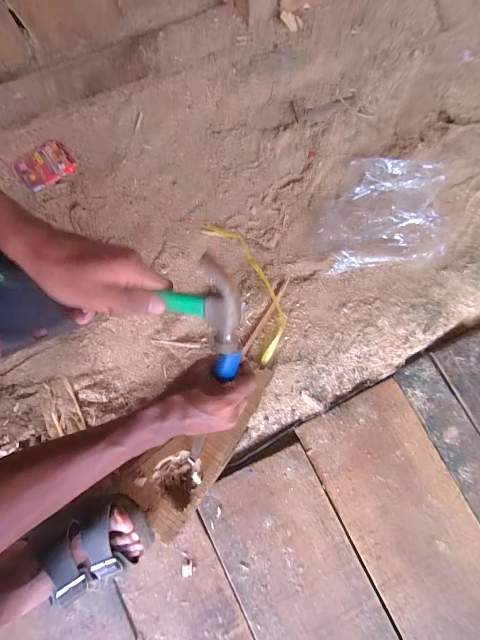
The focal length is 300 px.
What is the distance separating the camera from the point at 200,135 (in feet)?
1.943

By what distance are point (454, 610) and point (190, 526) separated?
15.95 inches

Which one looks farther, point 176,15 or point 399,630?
point 176,15

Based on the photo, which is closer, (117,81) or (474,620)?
(474,620)

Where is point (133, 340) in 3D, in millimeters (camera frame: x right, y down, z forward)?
(-191, 37, 527)

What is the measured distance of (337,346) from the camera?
1.626ft

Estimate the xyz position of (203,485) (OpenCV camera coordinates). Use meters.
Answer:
(-0.051, 0.232, 0.415)

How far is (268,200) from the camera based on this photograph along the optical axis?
22.61 inches

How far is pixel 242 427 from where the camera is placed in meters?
0.444

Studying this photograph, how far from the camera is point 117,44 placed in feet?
1.907

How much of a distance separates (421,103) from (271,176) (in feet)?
1.142

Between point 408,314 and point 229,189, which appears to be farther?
point 229,189

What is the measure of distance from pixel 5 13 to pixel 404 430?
953mm

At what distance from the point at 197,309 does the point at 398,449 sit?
1.342 ft

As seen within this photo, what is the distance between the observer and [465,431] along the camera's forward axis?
477 mm

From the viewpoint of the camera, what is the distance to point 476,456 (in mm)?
474

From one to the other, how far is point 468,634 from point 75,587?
0.553 metres

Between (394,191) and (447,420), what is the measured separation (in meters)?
0.410

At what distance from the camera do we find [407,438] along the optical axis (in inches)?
18.65

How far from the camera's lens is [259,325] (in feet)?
1.691

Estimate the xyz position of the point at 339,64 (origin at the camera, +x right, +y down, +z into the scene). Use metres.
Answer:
(0.203, -0.519, 0.601)
